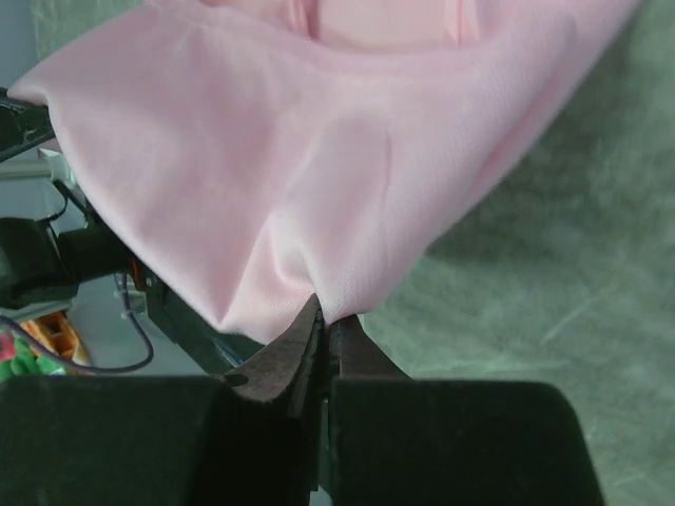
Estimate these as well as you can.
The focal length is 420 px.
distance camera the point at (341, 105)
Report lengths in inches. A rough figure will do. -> approximately 9 in
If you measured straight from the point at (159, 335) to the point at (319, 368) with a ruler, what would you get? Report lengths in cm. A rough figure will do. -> approximately 51 cm
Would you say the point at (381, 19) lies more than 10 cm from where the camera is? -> yes
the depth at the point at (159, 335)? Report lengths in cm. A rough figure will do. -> approximately 53 cm
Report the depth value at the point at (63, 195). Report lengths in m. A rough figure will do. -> approximately 0.52 m
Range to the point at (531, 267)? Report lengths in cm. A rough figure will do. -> approximately 20 cm
